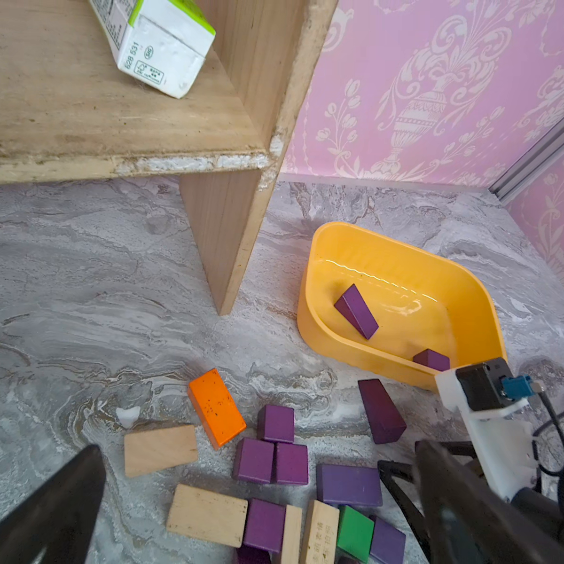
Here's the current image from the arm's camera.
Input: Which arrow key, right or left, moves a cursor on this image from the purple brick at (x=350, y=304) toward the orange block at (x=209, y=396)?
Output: Left
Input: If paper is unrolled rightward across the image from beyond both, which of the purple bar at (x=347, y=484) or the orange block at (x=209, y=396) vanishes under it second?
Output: The purple bar
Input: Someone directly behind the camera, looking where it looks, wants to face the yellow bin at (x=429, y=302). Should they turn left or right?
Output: Right
